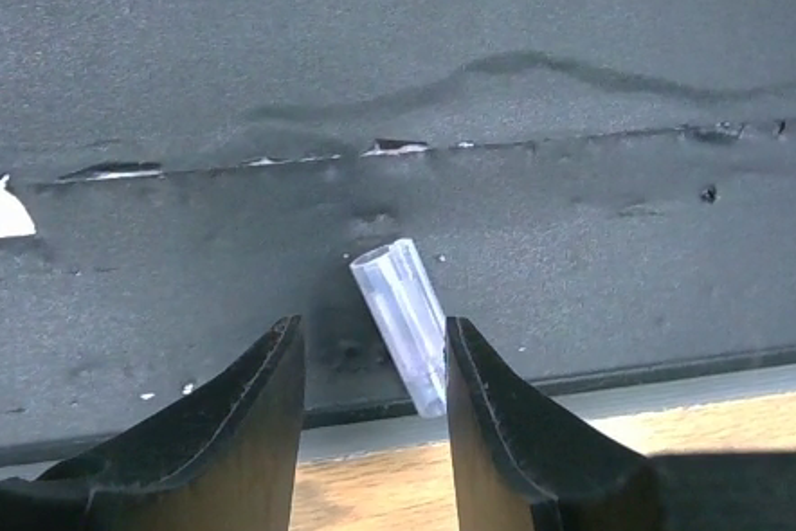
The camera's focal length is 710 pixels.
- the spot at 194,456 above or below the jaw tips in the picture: below
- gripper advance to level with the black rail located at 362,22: 5.2 cm
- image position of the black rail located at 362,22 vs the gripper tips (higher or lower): higher
